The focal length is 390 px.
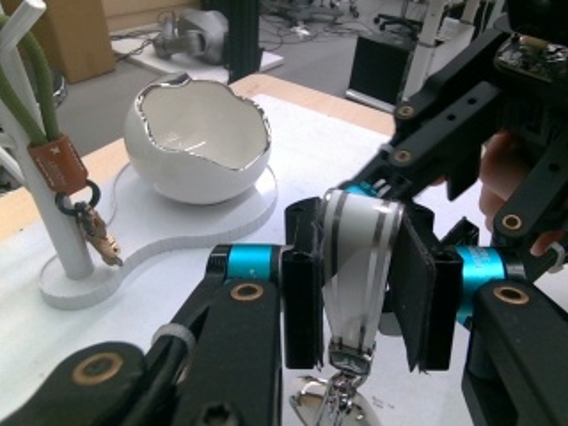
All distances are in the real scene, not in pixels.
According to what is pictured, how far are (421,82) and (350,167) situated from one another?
164.5 cm

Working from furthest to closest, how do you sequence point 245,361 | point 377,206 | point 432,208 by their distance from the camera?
point 432,208
point 377,206
point 245,361

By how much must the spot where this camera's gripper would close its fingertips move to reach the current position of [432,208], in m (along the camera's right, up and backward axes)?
(0.153, 0.013, -0.322)

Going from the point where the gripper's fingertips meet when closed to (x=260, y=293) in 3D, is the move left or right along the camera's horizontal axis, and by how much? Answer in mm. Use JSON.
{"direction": "left", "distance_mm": 24}

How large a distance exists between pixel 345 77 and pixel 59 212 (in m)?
2.405

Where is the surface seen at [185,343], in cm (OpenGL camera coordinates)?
(-1.6, -2.2, -6.7)

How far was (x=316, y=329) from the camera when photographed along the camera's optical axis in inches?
3.33

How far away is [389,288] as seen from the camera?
0.106m

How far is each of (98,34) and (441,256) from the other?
2.395 meters

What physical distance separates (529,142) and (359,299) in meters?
0.111

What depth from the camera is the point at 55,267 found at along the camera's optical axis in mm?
322

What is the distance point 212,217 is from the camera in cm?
37.9

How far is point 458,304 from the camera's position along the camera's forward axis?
76 mm

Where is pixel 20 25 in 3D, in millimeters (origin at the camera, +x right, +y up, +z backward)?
(-120, 85, -186)

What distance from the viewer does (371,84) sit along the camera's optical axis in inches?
82.02

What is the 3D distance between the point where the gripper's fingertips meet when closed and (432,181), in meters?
0.053

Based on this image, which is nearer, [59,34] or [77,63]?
[59,34]

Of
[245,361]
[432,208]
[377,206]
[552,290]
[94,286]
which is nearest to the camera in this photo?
[245,361]

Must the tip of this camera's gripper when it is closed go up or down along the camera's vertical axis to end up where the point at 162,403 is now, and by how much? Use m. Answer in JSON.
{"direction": "down", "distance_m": 0.019}

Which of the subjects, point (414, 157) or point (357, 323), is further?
point (414, 157)

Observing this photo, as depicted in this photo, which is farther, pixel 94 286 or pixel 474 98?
pixel 94 286

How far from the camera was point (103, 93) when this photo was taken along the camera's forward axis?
1.989m

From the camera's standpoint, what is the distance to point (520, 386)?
5.0cm

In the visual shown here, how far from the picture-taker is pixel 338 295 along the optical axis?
0.103 metres

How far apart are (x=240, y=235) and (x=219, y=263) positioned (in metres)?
0.289

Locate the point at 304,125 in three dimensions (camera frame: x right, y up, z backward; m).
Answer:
(0.031, 0.129, -0.565)

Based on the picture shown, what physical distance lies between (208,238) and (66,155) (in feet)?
0.483
